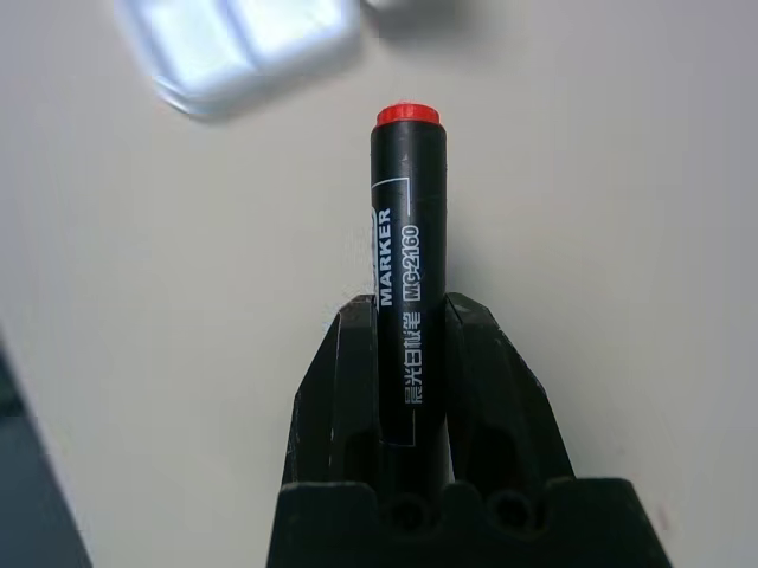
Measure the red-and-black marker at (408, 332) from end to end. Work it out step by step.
Real size ≈ 8.6 cm
Edges: (408, 103), (408, 477)
Size in the image = 477 − 103 = 374 px
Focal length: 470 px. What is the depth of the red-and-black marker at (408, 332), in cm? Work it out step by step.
Distance = focal length × real size ÷ size in the image = 470 × 8.6 ÷ 374 = 10.8 cm
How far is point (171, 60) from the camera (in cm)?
19.7
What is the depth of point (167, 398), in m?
0.185
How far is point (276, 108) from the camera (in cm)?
20.2
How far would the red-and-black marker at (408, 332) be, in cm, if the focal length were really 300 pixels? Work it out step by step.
Distance = focal length × real size ÷ size in the image = 300 × 8.6 ÷ 374 = 6.9 cm
